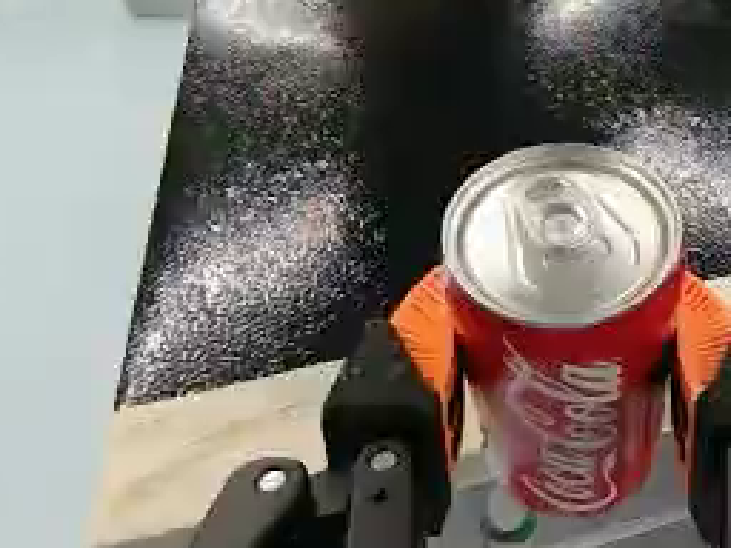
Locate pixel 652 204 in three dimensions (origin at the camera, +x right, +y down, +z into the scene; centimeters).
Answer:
(6.9, -1.7, 15.7)

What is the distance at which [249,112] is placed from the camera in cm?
40.8

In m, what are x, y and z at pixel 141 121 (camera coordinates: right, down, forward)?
(-0.497, -0.364, 1.757)

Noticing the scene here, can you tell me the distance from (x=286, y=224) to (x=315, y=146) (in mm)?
54

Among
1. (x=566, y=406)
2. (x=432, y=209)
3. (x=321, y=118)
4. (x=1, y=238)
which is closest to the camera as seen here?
(x=566, y=406)

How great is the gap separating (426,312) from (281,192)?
7.89 inches

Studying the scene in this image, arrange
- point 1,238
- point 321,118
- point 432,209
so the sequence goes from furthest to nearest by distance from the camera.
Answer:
1. point 1,238
2. point 321,118
3. point 432,209

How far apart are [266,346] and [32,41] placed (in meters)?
2.040

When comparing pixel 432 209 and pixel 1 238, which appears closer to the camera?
pixel 432 209

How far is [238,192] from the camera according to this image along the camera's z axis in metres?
0.370

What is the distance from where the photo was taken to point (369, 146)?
0.372m

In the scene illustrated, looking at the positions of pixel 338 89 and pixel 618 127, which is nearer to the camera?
pixel 618 127

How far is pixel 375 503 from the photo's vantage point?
5.06 inches

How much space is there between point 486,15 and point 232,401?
0.292m

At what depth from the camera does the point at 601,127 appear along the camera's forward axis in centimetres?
35.0

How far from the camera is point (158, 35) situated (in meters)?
2.017

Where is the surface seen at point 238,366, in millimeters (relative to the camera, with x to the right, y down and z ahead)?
(-47, 35, 304)

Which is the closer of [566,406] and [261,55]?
[566,406]

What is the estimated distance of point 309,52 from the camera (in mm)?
439

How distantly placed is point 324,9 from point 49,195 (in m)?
1.296

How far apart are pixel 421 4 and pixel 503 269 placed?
356 millimetres

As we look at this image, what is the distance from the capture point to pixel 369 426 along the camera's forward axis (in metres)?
0.146

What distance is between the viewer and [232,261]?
342 millimetres
